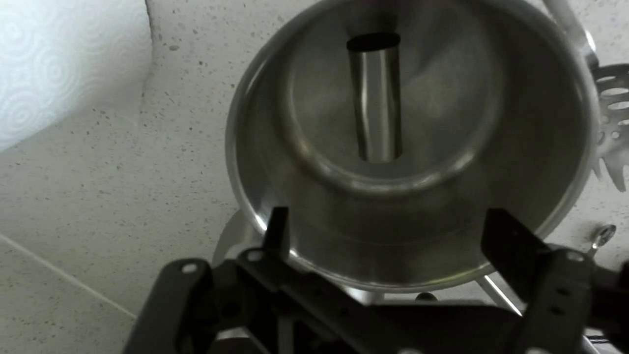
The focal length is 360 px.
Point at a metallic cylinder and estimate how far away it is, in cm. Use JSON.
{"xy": [377, 108], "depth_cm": 23.4}
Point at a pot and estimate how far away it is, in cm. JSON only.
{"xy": [535, 127], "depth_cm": 20.2}
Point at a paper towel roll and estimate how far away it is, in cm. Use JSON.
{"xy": [64, 59], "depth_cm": 18.3}
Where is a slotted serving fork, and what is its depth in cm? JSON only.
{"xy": [612, 147], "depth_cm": 24.5}
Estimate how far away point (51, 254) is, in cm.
40.5
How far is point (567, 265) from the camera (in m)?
0.110
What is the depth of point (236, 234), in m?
0.304
